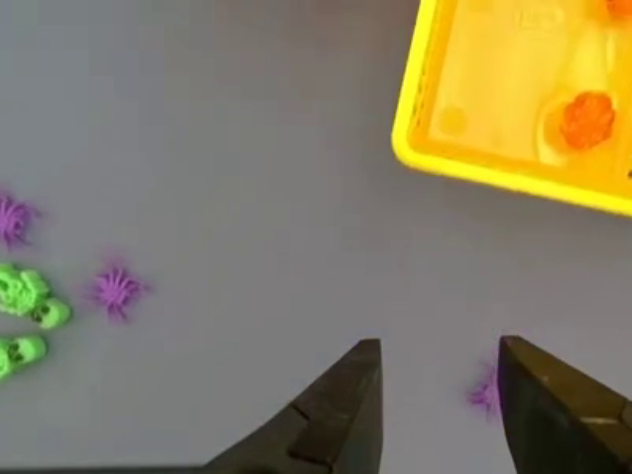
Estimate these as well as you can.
Is the yellow basket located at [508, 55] rightward of where the gripper currently is? (yes/no)
=> yes
From the jaws, how far left or right is the tiny purple spider located at [483, 396] (inches)?
=> 1.3 inches to the right
Is the tiny purple spider located at [483, 396] beyond where the jaws end up after a 8 inches advance along their pointing direction? (yes/no)
=> no
How far in the gripper's pointing direction does the yellow basket lie beyond the fingertips (inches)?
=> approximately 5.3 inches
